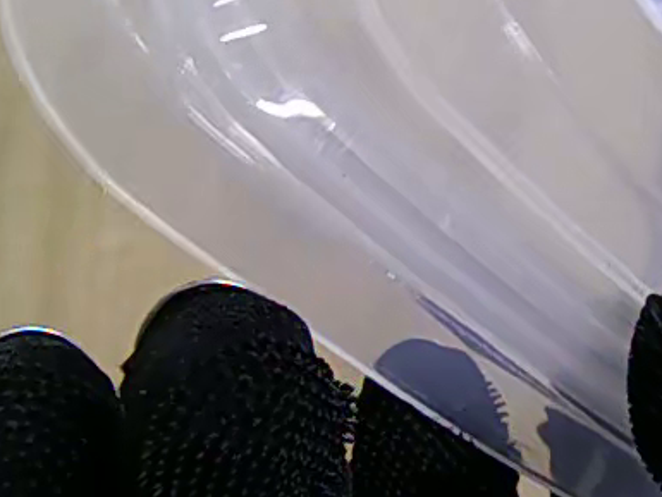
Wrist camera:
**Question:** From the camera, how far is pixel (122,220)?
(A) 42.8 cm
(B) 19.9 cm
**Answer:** B

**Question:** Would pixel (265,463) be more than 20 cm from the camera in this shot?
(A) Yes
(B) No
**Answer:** B

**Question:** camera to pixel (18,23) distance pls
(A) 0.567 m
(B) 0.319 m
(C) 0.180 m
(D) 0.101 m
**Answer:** C

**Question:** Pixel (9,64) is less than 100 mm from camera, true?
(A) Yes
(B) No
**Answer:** B

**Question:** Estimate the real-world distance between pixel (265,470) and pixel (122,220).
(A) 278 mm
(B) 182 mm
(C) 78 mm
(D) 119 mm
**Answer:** D

